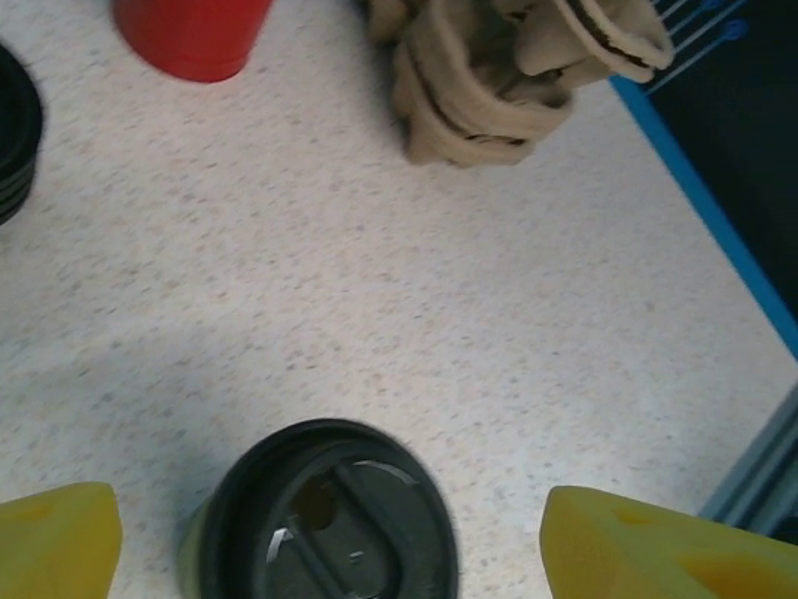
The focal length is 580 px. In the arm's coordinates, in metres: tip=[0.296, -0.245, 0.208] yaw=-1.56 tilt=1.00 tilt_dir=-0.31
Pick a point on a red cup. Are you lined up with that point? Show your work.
Red cup: pixel (191, 3)
Where the gripper would land if lowered straight down: (189, 541)
Error right in the image ≈ -0.020 m
Error up in the image ≈ 0.268 m
Image right, in the arm's axes = (cos(yaw), sin(yaw)) = (cos(-1.56), sin(-1.56)) = (0.011, -1.000)
Image up, in the arm's axes = (-sin(yaw), cos(yaw)) = (1.000, 0.011)
Move = error right × image right + error up × image up = -0.020 × (0.011, -1.000) + 0.268 × (1.000, 0.011) = (0.268, 0.023) m
Target = tip + move = (0.296, -0.245) + (0.268, 0.023) = (0.564, -0.222) m
Length of the move = √(0.268² + 0.023²) = 0.269 m
Lined up (within 0.02 m)? 0.269 ≥ 0.02, so no
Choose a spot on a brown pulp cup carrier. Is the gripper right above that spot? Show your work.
Brown pulp cup carrier: pixel (578, 3)
Where the gripper would land if lowered straight down: (189, 541)
Error right in the image ≈ 0.154 m
Error up in the image ≈ 0.253 m
Image right, in the arm's axes = (cos(yaw), sin(yaw)) = (cos(-1.56), sin(-1.56)) = (0.011, -1.000)
Image up, in the arm's axes = (-sin(yaw), cos(yaw)) = (1.000, 0.011)
Move = error right × image right + error up × image up = 0.154 × (0.011, -1.000) + 0.253 × (1.000, 0.011) = (0.255, -0.151) m
Target = tip + move = (0.296, -0.245) + (0.255, -0.151) = (0.551, -0.396) m
Length of the move = √(0.255² + (-0.151)²) = 0.296 m
Lined up (within 0.02 m)? 0.296 ≥ 0.02, so no
